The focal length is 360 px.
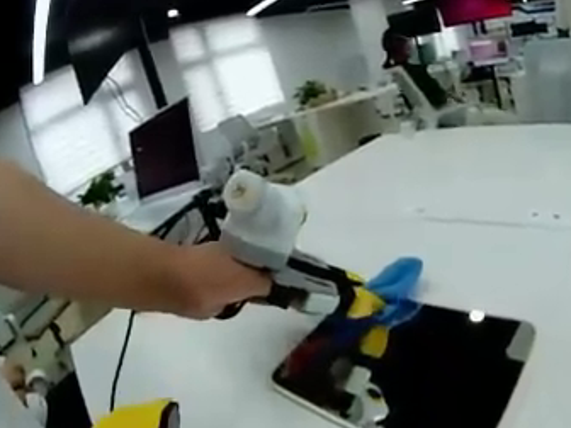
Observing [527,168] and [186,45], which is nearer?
[527,168]

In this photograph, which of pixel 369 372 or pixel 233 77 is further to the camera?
pixel 233 77

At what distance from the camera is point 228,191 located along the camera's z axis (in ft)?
0.99

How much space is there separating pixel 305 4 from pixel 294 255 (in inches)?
240.31

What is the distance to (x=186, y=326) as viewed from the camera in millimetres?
523

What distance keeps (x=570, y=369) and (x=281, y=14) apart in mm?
6027

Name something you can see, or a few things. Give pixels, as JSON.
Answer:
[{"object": "blue mesh cleaning cloth", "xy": [391, 284]}, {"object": "dark rectangular mirror", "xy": [439, 382]}]

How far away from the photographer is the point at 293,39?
5320mm

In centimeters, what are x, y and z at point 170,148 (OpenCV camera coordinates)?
(-31.7, -17.9, 93.1)

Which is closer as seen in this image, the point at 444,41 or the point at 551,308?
the point at 551,308

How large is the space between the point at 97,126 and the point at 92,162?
0.43 metres

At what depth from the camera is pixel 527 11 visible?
449.8 cm

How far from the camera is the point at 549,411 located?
0.18 meters

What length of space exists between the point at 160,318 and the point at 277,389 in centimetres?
33.9

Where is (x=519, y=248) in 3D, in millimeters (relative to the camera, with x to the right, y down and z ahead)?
(286, 39, 372)

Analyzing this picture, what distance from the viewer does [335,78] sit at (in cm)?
575.7

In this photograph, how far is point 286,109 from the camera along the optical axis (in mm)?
5303

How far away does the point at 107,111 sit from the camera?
3.93 metres
